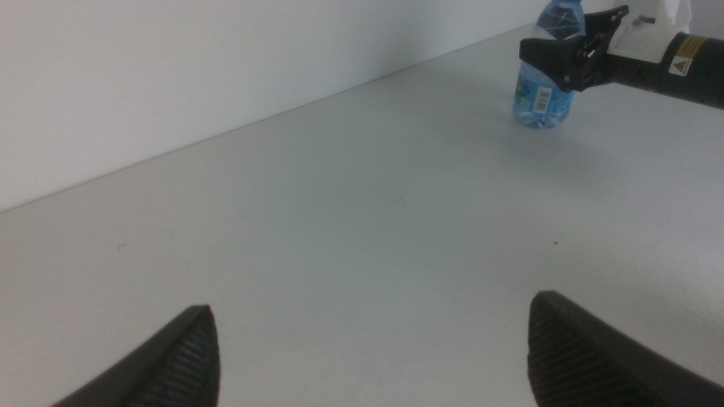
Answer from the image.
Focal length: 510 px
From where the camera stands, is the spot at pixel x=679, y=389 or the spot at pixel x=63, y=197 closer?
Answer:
spot at pixel x=679, y=389
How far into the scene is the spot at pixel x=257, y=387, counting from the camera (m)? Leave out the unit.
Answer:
0.386
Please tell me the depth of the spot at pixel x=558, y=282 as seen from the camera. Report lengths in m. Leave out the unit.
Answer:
0.444
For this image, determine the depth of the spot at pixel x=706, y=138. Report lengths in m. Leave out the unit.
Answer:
0.573
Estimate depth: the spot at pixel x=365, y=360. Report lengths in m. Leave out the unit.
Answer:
0.398
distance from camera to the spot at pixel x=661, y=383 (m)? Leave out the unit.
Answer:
0.077
